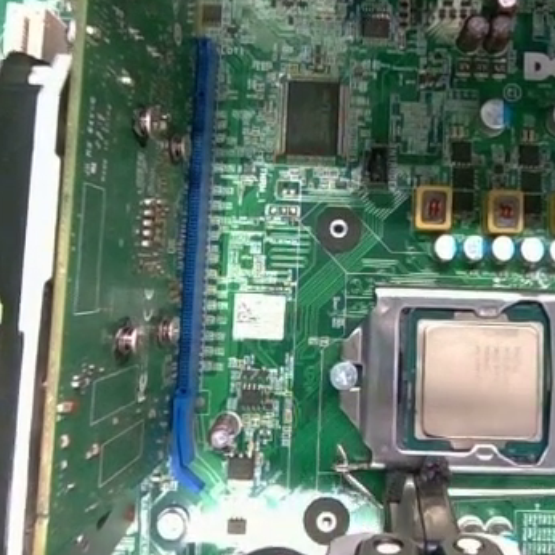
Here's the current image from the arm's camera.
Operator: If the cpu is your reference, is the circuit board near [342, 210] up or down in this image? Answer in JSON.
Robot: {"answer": "up"}
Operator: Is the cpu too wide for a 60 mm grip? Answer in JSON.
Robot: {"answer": false}
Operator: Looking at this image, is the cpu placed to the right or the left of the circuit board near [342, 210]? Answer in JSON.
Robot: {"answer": "right"}
